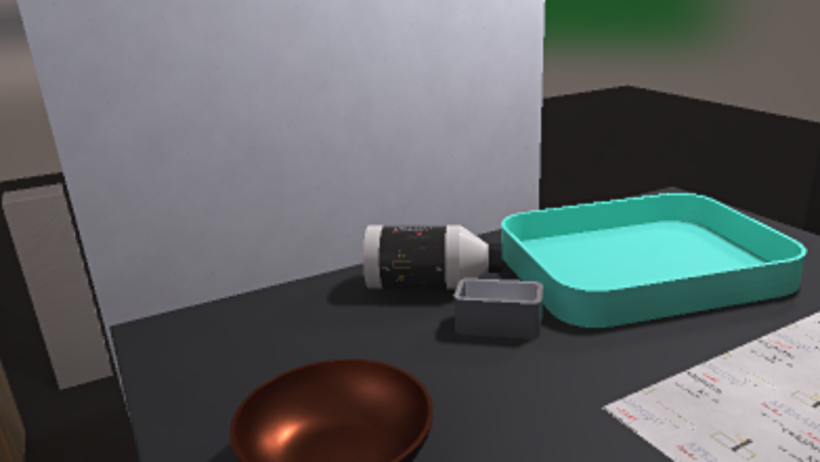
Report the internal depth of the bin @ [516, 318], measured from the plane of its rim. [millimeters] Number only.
30

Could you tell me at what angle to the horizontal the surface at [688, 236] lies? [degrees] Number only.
0

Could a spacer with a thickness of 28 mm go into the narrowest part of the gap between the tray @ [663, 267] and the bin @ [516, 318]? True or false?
false

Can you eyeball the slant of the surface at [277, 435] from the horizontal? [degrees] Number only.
36

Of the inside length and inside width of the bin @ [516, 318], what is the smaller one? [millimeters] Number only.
33

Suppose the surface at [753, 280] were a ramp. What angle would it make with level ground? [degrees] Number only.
90

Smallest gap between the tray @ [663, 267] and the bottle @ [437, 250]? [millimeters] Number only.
19

